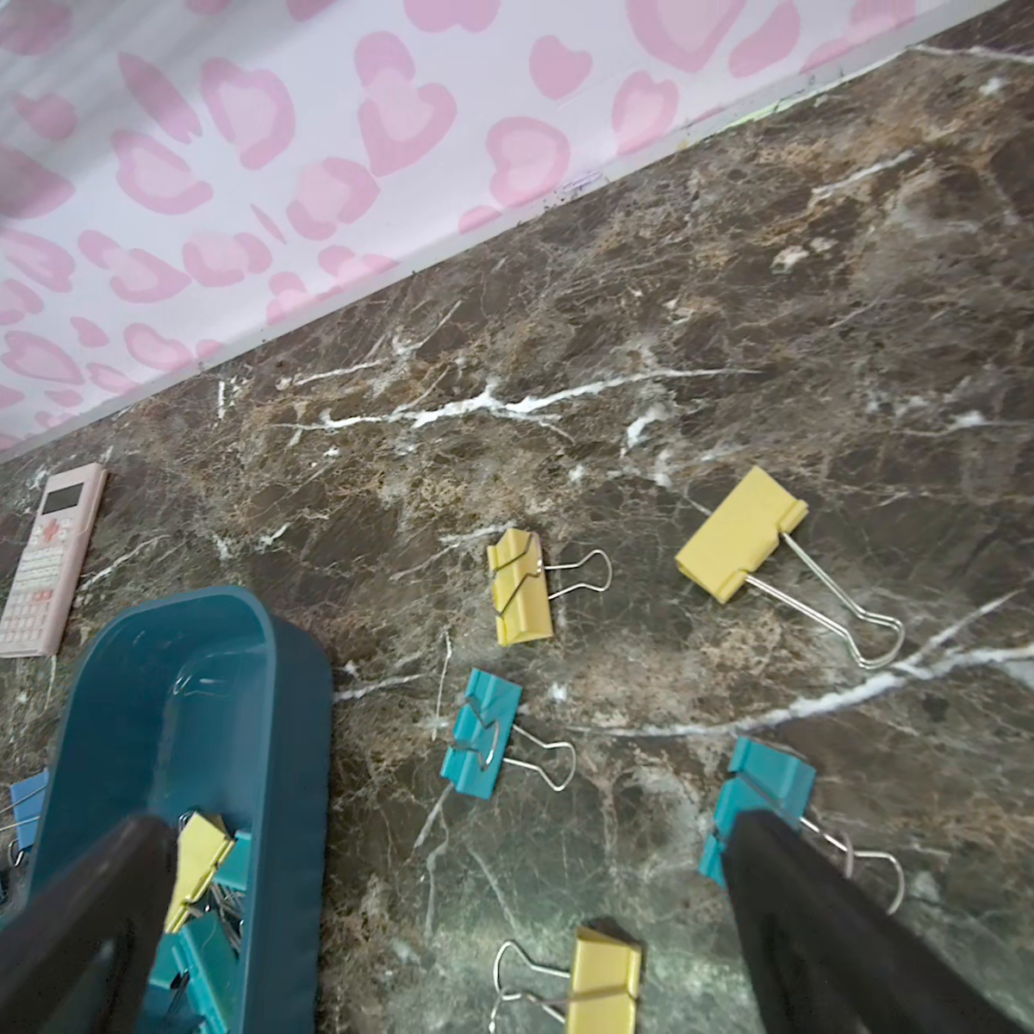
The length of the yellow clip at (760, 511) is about 52mm.
